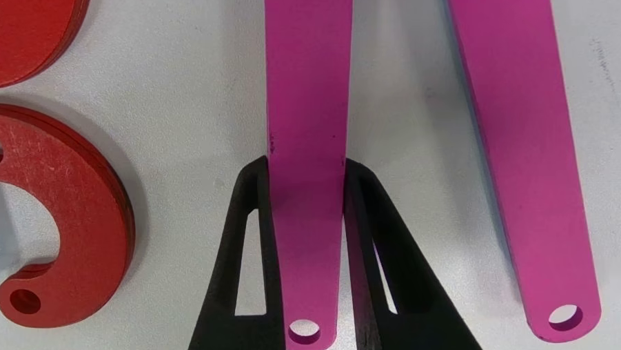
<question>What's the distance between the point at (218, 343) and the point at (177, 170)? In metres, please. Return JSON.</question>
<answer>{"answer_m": 0.065}</answer>
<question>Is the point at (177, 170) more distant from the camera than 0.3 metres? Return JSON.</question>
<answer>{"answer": false}</answer>
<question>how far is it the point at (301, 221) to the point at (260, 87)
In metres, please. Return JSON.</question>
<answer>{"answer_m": 0.037}</answer>
